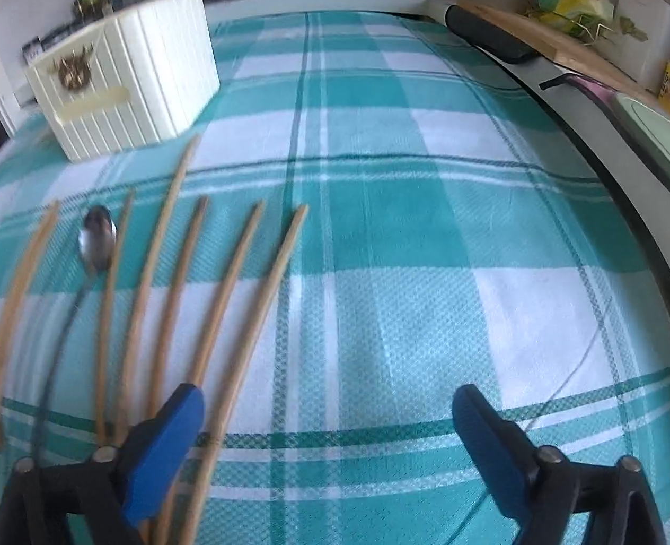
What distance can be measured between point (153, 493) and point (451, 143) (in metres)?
0.273

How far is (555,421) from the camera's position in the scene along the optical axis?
0.383ft

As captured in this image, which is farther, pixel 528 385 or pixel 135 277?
pixel 135 277

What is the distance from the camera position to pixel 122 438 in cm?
11.2

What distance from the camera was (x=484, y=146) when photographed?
232 millimetres

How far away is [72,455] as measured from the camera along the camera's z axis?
0.104 metres

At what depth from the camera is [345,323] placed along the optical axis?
14.9cm

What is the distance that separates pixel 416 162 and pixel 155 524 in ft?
0.848

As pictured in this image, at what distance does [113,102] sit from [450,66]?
0.380 metres

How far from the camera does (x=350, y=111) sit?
0.844 feet

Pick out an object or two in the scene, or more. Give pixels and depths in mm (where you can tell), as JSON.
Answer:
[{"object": "small spoon", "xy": [97, 239], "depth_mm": 163}, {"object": "wooden board", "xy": [545, 32]}]

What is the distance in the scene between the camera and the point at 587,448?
0.348 feet

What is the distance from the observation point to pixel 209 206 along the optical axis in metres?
0.194

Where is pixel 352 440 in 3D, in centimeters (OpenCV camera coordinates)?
(0.7, 6.7, 11.9)

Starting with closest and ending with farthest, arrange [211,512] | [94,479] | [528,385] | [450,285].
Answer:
[94,479] < [211,512] < [528,385] < [450,285]

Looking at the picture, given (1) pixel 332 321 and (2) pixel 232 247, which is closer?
(1) pixel 332 321

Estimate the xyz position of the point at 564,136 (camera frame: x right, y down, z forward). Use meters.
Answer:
(0.243, -0.148, 0.260)

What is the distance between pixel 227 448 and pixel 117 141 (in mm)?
276
